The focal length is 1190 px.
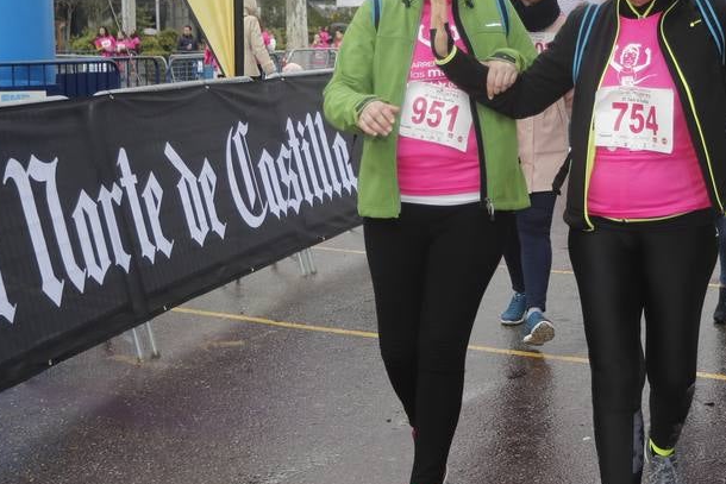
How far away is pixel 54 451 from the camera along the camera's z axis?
4.67m

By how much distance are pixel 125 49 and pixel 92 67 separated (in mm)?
19560

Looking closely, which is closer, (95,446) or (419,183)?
(419,183)

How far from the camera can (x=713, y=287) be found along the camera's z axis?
7334mm

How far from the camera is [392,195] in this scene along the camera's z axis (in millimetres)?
3538

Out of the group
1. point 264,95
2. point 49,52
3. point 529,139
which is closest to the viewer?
point 529,139

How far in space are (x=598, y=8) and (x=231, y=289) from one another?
14.5 feet

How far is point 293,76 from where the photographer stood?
751 cm

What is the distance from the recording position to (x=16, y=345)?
4.74m

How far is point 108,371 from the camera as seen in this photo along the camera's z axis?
5.72m

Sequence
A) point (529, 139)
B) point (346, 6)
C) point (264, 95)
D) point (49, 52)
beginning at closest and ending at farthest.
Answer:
point (529, 139), point (264, 95), point (49, 52), point (346, 6)

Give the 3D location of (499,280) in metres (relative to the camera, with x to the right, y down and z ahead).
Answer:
(0.87, 0.24, 7.59)

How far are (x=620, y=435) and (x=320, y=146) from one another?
4.67 metres

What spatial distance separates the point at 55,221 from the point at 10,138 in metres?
0.41

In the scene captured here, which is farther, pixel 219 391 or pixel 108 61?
pixel 108 61

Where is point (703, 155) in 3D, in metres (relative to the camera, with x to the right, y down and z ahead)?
(0.94, -0.24, 3.25)

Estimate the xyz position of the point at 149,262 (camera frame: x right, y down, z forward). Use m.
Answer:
(-0.99, 0.09, 5.64)

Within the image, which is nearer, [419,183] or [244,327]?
[419,183]

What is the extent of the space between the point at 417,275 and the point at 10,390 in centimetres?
252

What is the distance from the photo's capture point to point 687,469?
4334 mm

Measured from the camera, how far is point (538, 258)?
237 inches

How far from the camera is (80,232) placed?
5.16 metres

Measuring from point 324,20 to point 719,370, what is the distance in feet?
220
